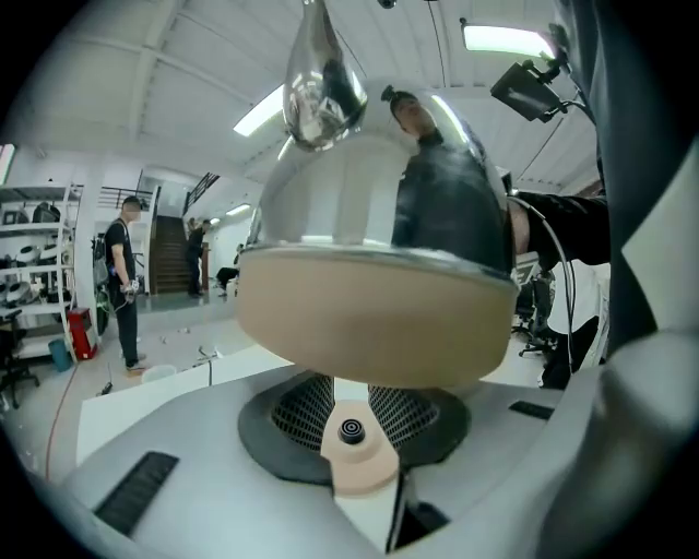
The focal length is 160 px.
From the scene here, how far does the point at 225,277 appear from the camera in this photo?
3.17 meters

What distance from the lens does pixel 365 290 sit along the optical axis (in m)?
0.09

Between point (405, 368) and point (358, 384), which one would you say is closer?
point (405, 368)

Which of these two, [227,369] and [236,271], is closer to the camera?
[227,369]

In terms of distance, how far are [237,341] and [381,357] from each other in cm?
243.3

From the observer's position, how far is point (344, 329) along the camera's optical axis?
8.6 cm

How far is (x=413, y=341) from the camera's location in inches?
3.38

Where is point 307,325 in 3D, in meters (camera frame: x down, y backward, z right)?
(0.026, -0.086, -0.023)

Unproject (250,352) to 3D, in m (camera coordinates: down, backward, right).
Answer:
(0.221, -0.423, -0.295)

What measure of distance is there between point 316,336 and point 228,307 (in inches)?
137.13

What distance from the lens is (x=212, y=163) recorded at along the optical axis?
197.8 cm

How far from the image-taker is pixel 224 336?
6.161 ft

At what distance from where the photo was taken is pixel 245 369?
13.22 inches

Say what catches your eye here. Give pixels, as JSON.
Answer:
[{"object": "spout", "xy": [318, 78]}, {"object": "kettle", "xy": [371, 217]}]

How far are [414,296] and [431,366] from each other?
0.04m

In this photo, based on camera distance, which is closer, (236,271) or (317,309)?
(317,309)

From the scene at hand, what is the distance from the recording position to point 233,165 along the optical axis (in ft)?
7.55
